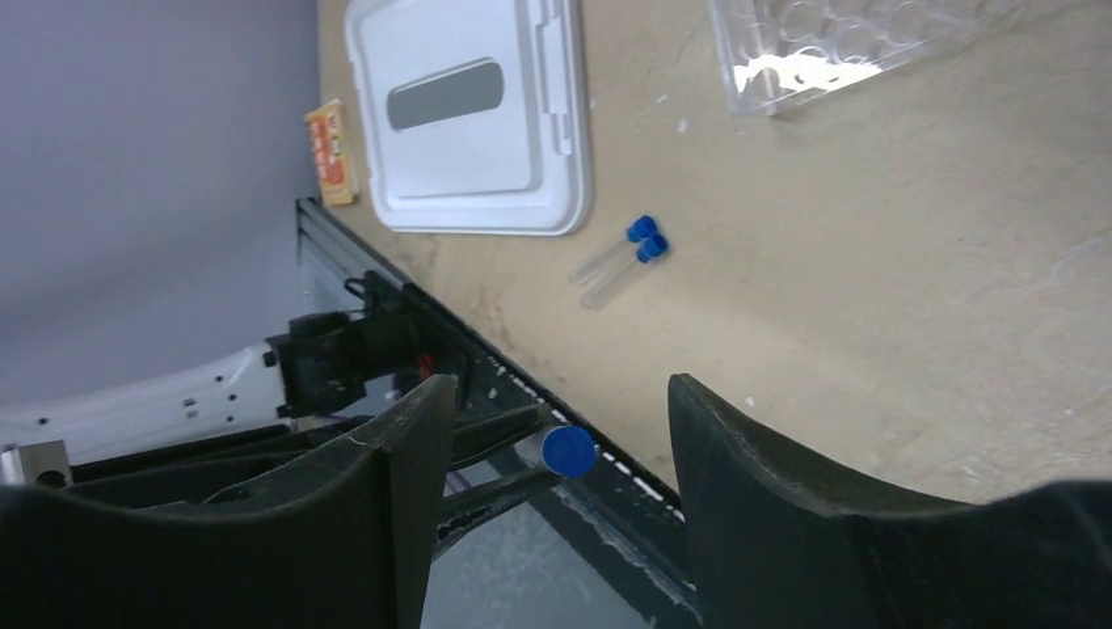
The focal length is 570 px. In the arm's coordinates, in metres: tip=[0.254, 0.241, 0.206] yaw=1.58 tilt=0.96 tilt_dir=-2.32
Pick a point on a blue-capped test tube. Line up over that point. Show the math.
Blue-capped test tube: at (643, 228)
Where the gripper would land: (848, 273)
Offset right in the picture ≈ -0.119 m
Offset up in the picture ≈ 0.012 m
Picture right, in the arm's axes = (cos(yaw), sin(yaw)) = (cos(1.58), sin(1.58)) = (-0.009, 1.000)
Picture up, in the arm's axes = (-sin(yaw), cos(yaw)) = (-1.000, -0.009)
Move = offset right × picture right + offset up × picture up = -0.119 × (-0.009, 1.000) + 0.012 × (-1.000, -0.009) = (-0.011, -0.119) m
Target = tip + move = (0.254, 0.241) + (-0.011, -0.119) = (0.243, 0.122) m
Length of the move = √((-0.011)² + (-0.119)²) = 0.120 m
Lined up already (within 0.02 m)? 0.120 ≥ 0.02, so no
